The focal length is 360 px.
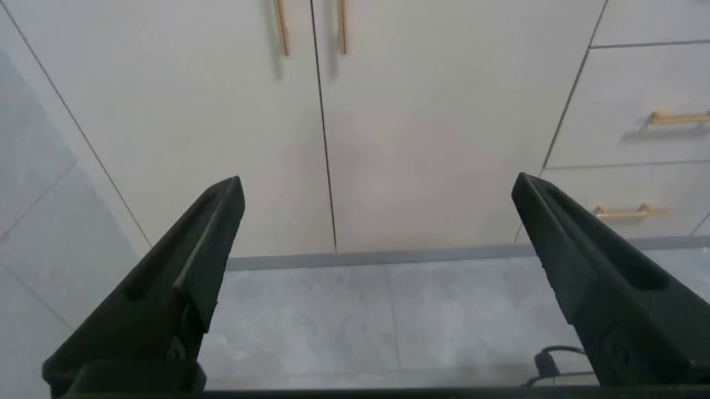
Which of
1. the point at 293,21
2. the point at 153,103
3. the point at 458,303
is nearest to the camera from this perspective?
the point at 293,21

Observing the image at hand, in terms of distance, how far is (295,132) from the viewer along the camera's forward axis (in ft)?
2.00

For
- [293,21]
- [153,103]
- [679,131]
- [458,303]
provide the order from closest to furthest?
[293,21], [153,103], [679,131], [458,303]

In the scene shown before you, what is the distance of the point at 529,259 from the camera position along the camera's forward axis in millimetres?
913

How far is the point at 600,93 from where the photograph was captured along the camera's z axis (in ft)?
1.95

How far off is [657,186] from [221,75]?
870mm

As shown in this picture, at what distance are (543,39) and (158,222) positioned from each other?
0.76 m

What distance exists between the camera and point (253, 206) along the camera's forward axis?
716mm

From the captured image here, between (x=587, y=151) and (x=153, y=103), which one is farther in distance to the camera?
(x=587, y=151)

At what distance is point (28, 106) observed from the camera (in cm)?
52.5

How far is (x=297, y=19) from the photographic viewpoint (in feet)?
1.61

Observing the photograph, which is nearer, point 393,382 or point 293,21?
point 293,21

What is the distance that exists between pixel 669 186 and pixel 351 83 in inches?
27.78

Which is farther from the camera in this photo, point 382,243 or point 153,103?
point 382,243

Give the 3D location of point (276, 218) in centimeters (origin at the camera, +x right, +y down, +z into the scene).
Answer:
(-16.8, 3.1, 74.1)

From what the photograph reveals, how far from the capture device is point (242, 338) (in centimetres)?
78.0

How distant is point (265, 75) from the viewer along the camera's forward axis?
541 millimetres

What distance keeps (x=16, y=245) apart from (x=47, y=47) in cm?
28.4

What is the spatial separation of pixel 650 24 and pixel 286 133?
1.880ft

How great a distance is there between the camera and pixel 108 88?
21.13 inches

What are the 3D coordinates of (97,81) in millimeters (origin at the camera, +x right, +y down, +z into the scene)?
(-393, -183, 529)

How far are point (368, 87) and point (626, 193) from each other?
603mm

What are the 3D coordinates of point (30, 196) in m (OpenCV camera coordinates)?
(-0.490, -0.010, 0.525)
